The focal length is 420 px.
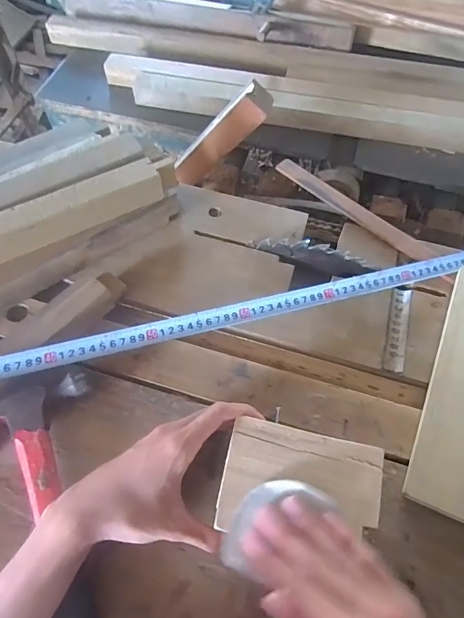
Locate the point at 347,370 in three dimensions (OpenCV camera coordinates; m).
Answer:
(0.127, 0.067, 0.463)

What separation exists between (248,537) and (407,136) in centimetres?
65.6

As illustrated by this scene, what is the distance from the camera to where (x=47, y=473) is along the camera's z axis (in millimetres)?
368

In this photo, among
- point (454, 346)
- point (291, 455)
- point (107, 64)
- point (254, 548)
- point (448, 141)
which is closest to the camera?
point (254, 548)

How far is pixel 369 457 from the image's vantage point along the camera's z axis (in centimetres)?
34.7

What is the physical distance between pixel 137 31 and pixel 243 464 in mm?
827

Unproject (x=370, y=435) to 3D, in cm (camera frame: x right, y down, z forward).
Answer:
(13.6, 12.4, 41.3)

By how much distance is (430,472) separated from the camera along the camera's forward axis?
0.384m

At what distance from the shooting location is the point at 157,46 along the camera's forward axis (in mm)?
815

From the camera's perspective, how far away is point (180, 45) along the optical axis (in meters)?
0.809

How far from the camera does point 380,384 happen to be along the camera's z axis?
46.1 centimetres

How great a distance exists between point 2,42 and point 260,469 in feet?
5.339

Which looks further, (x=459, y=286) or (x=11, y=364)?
(x=459, y=286)

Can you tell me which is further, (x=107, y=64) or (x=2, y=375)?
(x=107, y=64)

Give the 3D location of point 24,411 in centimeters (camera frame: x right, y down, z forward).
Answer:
(-19.5, 9.7, 39.7)

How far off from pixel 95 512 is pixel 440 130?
2.345ft

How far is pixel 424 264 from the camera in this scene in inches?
19.73

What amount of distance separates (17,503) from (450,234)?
26.93 inches

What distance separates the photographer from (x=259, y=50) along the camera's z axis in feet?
2.567

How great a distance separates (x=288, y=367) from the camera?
1.533 ft

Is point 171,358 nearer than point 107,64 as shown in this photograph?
Yes

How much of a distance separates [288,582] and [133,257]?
0.375m

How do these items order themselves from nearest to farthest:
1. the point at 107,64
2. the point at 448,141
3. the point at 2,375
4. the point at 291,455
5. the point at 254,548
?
the point at 254,548, the point at 291,455, the point at 2,375, the point at 448,141, the point at 107,64
